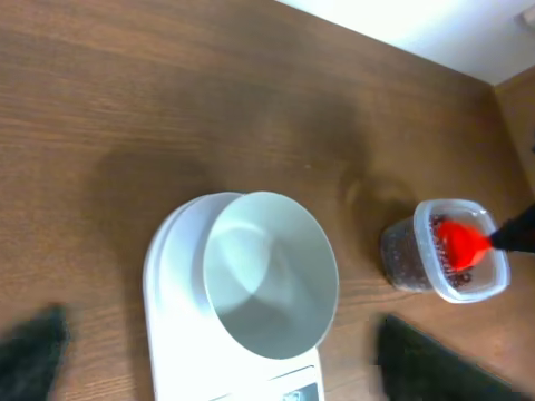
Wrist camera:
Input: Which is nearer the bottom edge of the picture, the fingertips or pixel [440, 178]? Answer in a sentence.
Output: The fingertips are nearer the bottom of the picture than pixel [440, 178].
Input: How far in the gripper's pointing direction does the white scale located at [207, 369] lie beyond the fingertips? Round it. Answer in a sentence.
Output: The approach depth from the fingertips to the white scale located at [207, 369] is about 12 cm.
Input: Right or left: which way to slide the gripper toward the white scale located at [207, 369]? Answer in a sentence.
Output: From the hand's current position, the white scale located at [207, 369] is to the left.
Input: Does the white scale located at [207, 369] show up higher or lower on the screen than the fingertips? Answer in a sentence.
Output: In the image, the white scale located at [207, 369] appears lower than the fingertips.
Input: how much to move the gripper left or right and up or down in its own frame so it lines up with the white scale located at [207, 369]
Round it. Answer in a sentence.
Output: Aligning the claw with the white scale located at [207, 369] in gripper coordinates takes 1 cm to the left and 16 cm down.
